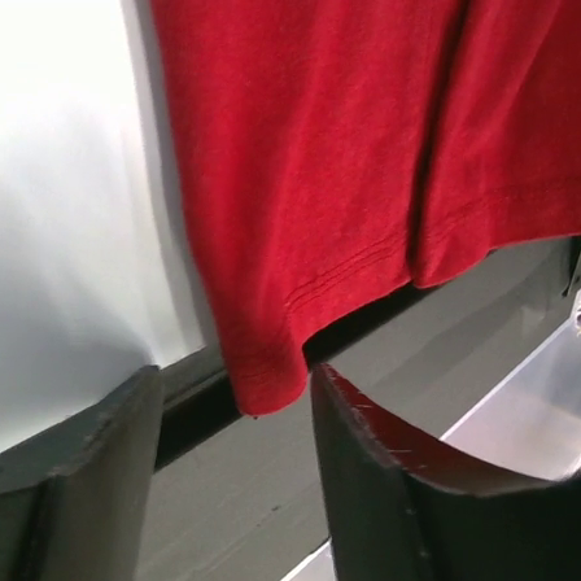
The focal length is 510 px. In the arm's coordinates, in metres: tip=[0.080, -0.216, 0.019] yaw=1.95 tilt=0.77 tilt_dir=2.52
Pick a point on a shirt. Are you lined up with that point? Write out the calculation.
Shirt: at (337, 156)
Spot straight below the gripper: (200, 351)
Offset right in the picture ≈ 0.052 m
Offset up in the picture ≈ 0.053 m
Picture right, in the arm's axes = (cos(yaw), sin(yaw)) = (cos(1.95), sin(1.95)) = (-0.370, 0.929)
Picture up, in the arm's axes = (-sin(yaw), cos(yaw)) = (-0.929, -0.370)
Move = offset right × picture right + offset up × picture up = 0.052 × (-0.370, 0.929) + 0.053 × (-0.929, -0.370) = (-0.068, 0.029) m
Goal = tip + move = (0.080, -0.216) + (-0.068, 0.029) = (0.012, -0.187) m
Length of the move = √((-0.068)² + 0.029²) = 0.074 m
Lined up (within 0.02 m)? 0.074 ≥ 0.02, so no
